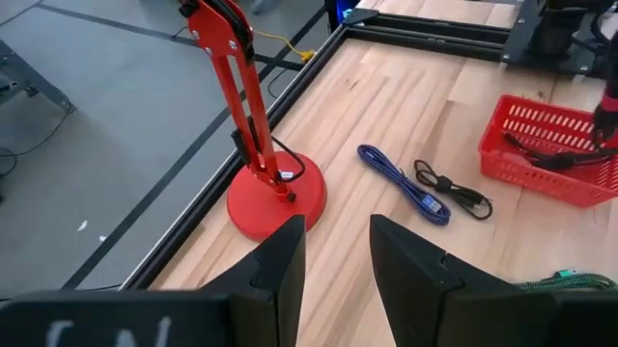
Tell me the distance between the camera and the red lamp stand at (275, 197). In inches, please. 17.4
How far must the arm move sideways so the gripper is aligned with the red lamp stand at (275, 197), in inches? left by 2.4
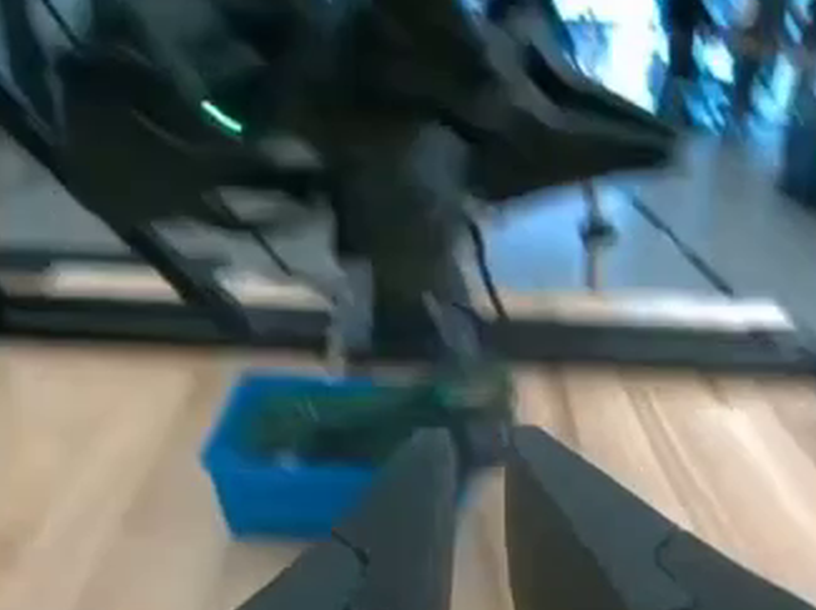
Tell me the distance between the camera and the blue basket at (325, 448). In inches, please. 18.1
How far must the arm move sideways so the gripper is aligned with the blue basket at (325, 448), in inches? left by 2.2
